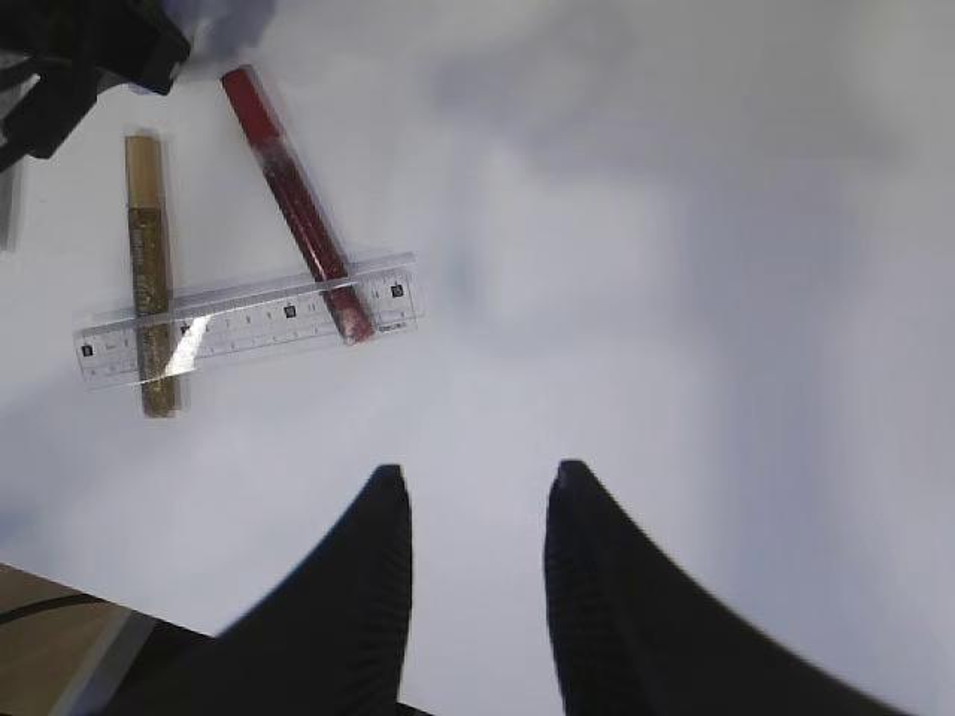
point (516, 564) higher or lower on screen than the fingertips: lower
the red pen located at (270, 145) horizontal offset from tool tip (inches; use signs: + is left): +3.3
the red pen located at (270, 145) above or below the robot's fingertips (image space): above
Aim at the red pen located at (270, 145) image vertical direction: up
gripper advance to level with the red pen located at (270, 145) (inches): 9.1
